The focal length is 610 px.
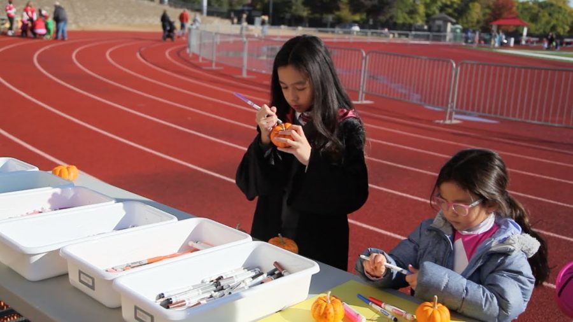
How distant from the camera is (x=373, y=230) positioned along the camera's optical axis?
5.61 metres

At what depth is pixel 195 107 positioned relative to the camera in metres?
11.8

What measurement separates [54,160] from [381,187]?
13.5 feet

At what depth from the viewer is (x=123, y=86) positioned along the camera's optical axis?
45.9 ft

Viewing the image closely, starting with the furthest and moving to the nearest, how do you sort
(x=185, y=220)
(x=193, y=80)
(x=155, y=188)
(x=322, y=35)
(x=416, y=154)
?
(x=322, y=35), (x=193, y=80), (x=416, y=154), (x=155, y=188), (x=185, y=220)

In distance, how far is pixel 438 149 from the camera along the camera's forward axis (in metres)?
9.29

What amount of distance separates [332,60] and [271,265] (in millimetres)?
956

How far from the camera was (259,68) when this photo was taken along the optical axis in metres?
19.6

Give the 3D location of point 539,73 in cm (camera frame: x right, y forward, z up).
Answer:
(912, 2205, 315)

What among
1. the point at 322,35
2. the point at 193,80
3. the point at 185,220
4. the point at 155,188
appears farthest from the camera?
the point at 322,35

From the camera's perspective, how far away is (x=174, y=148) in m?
8.53

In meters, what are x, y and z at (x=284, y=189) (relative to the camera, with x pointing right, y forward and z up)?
(-0.01, 2.64, -0.13)

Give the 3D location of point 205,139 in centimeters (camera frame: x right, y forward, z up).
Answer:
(-120, 913, 33)

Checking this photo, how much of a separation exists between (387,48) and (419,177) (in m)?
34.7

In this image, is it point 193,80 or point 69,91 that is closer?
point 69,91

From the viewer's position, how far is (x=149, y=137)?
362 inches

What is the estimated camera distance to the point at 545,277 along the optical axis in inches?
90.8

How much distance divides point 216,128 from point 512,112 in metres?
7.37

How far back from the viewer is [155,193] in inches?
258

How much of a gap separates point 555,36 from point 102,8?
155 ft

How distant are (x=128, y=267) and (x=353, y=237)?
362cm

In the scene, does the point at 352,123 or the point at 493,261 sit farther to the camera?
the point at 352,123
